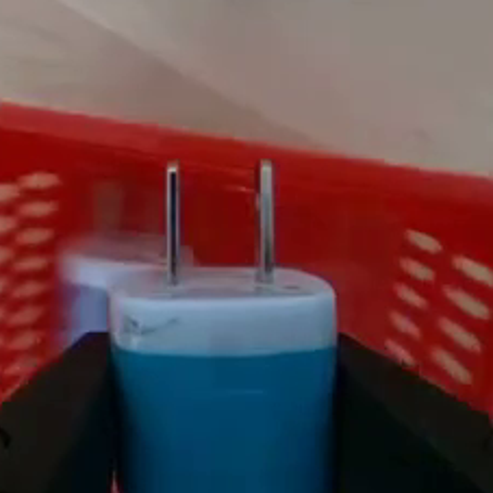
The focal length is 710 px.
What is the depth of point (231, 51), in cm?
18.0
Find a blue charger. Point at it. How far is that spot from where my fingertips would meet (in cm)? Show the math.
Where the fingertips would meet: pixel (212, 360), depth: about 10.9 cm
Blue charger: pixel (224, 333), depth: about 8.5 cm
Ahead = object depth - fingertip depth = 8.5 - 10.9 = -2.4 cm
Right of the fingertips: about -0.1 cm
Down from the fingertips: about -0.7 cm
Distance = sqrt(ahead^2 + right^2 + down^2) = sqrt((-2.4)^2 + (-0.1)^2 + (-0.7)^2) = 2.5 cm
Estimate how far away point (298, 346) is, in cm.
8.6
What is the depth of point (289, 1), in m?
0.176
